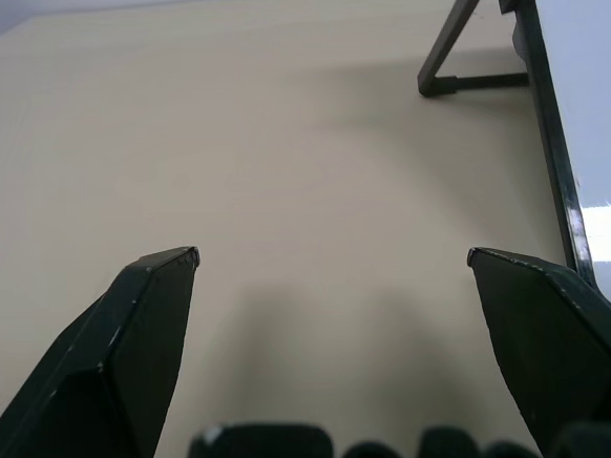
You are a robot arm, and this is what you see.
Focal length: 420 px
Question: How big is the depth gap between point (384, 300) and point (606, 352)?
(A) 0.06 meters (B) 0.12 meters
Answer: (A) 0.06 meters

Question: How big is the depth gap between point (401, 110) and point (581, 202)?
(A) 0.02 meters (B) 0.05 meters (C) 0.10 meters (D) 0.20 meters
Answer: (C) 0.10 meters

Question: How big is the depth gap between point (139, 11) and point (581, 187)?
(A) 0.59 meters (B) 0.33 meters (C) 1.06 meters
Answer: (B) 0.33 meters

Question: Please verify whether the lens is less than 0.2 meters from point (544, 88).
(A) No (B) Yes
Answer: (B) Yes

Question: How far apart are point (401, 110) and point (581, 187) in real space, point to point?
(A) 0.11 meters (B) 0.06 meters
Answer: (A) 0.11 meters

